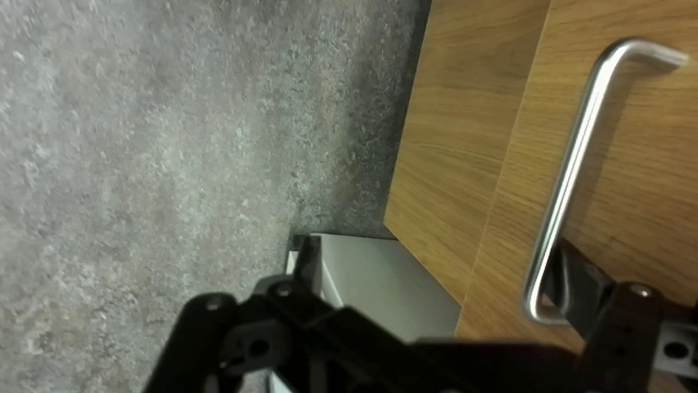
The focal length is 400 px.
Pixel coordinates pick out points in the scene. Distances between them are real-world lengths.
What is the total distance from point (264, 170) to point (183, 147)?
0.565ft

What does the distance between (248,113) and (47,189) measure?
0.417 metres

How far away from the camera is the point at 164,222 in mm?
862

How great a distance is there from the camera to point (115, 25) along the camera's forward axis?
0.736 meters

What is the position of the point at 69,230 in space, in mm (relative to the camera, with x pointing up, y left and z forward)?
(-67, 573, 817)

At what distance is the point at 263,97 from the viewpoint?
0.840m

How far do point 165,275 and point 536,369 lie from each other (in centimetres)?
93.9

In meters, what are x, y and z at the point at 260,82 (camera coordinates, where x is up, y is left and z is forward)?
(0.237, 0.185, 0.829)

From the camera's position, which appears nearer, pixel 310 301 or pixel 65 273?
pixel 310 301

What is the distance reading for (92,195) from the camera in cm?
80.9

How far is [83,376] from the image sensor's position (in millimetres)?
914

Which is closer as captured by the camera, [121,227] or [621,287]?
[621,287]

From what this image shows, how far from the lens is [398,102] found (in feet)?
3.042

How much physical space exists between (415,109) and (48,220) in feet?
2.518

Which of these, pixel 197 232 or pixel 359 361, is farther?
pixel 197 232

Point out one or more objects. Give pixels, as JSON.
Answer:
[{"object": "silver bar handle", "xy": [570, 170]}]

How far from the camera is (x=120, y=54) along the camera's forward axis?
752mm

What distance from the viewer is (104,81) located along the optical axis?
0.758 meters
